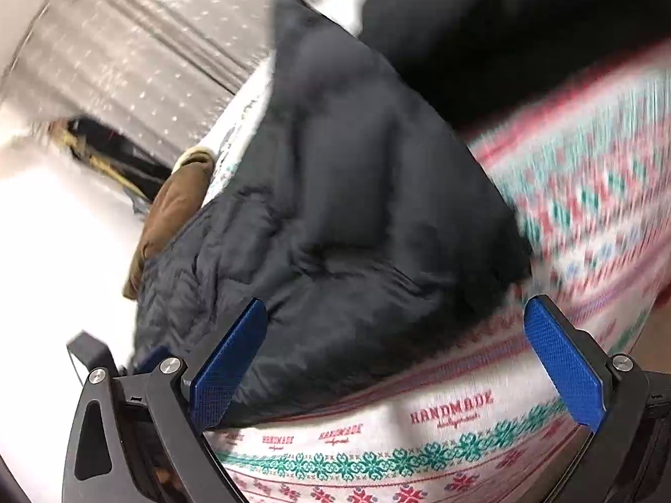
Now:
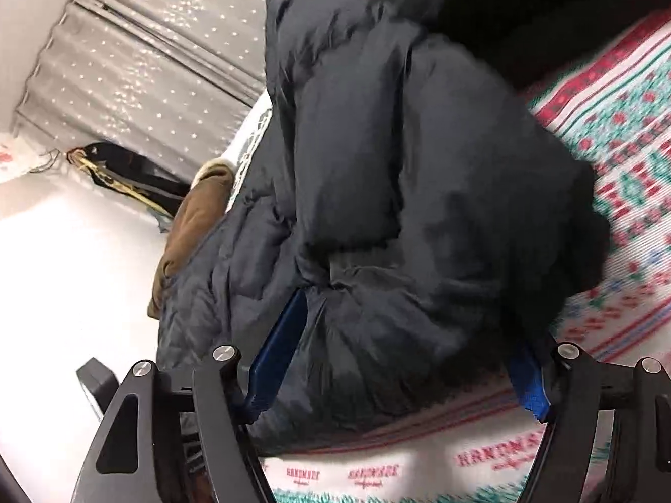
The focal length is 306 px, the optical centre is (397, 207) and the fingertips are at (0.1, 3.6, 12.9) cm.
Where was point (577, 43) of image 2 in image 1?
[548, 72]
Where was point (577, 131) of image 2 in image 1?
[523, 162]
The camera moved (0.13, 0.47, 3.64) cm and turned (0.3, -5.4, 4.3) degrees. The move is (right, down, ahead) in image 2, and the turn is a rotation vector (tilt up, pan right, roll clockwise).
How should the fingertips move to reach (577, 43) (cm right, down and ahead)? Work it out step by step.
In image 1: (548, 72)
Lens distortion: too large to triangulate
Depth ≈ 13.7 cm
Right of the camera ≈ 10.4 cm
Down from the camera ≈ -9.5 cm
Offset = (right, down, depth) − fingertips = (10.4, -9.5, 13.7) − (0.1, 3.6, 12.9) = (10.3, -13.1, 0.8) cm
Would closing now pinch that exact spot? no
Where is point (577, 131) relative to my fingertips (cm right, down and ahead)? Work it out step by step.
In image 1: (523, 162)
Lens distortion: too large to triangulate
Depth ≈ 12.9 cm
Right of the camera ≈ 8.8 cm
Down from the camera ≈ -3.7 cm
Offset = (right, down, depth) − fingertips = (8.8, -3.7, 12.9) − (0.1, 3.6, 12.9) = (8.7, -7.3, 0.0) cm
Would closing now pinch that exact spot? no
